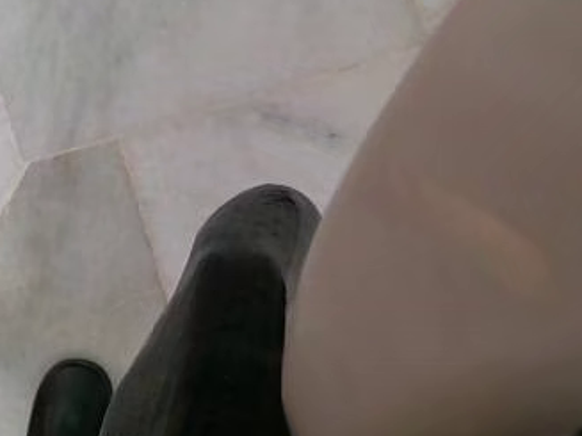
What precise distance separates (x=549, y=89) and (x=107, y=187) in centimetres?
61.5

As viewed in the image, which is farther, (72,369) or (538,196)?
(72,369)

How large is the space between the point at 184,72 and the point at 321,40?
0.138 metres

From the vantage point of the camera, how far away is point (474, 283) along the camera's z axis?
0.068m

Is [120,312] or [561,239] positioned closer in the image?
[561,239]

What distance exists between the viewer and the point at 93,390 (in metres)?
0.631

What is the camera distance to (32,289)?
0.637 metres

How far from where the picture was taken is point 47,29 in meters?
0.632

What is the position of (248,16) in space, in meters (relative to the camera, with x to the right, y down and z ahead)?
(-0.041, -0.192, 0.673)

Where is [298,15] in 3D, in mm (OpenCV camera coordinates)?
(7, -197, 684)

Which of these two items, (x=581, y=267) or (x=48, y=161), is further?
(x=48, y=161)

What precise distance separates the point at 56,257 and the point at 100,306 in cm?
6.0

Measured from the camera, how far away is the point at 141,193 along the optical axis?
656 millimetres

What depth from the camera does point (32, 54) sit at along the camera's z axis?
0.630 m

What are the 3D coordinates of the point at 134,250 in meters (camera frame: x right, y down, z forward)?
(-0.143, 0.028, 0.657)

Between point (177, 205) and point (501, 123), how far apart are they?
610 millimetres

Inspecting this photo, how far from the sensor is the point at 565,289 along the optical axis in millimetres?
66

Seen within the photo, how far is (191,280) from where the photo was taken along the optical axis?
3.07 inches

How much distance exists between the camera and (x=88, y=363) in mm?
645
